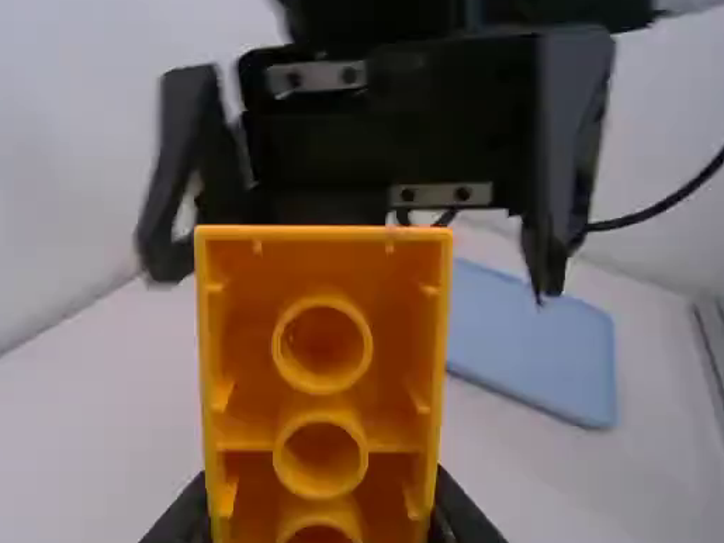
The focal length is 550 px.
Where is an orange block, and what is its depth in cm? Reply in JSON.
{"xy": [324, 320], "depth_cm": 7.2}
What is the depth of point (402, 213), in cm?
20.7
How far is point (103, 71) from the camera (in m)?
0.533
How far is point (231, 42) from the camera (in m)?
0.704
